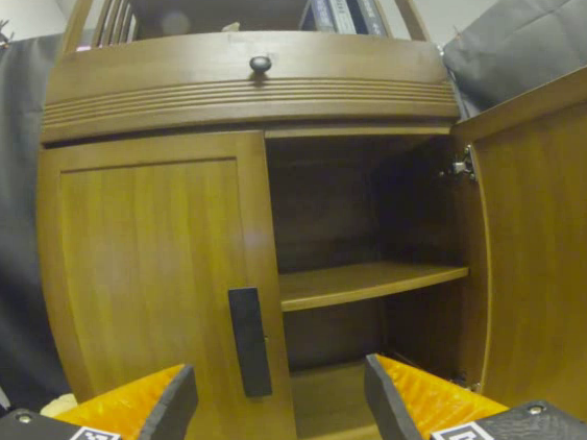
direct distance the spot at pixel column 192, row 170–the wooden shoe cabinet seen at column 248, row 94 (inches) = 5.1
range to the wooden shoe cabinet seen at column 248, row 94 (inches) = 15.1
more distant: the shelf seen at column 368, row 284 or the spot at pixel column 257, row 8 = spot at pixel column 257, row 8
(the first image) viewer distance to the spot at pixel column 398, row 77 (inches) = 16.7
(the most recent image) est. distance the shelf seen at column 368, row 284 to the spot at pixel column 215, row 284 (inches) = 8.6
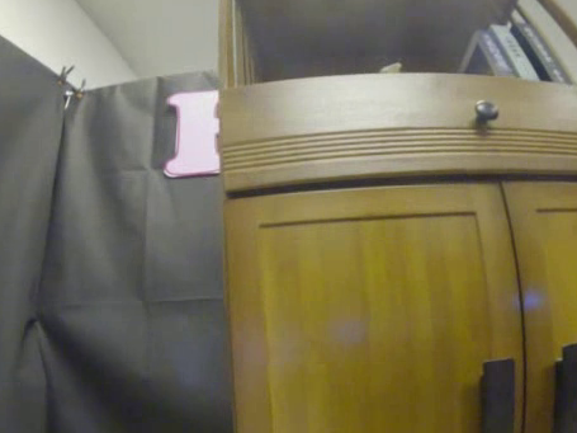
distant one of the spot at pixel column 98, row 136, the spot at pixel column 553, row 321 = spot at pixel column 98, row 136
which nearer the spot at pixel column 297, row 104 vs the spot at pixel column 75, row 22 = spot at pixel column 297, row 104
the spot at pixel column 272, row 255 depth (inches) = 15.8
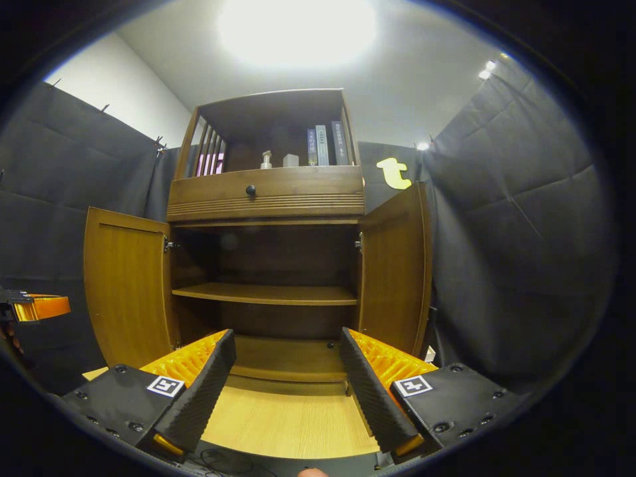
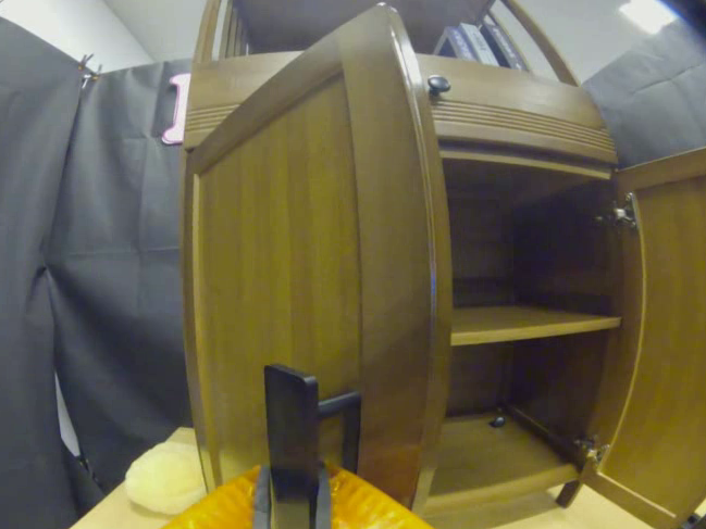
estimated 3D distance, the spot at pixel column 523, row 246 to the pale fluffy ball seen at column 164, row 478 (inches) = 35.3
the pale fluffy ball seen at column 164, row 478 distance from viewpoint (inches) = 17.0
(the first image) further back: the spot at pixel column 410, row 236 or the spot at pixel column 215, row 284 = spot at pixel column 410, row 236
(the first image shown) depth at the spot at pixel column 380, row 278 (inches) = 19.2
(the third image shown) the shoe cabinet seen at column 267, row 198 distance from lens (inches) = 20.2
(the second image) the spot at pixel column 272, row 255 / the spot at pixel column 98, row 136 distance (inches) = 42.7
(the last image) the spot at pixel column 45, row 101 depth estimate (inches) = 27.8
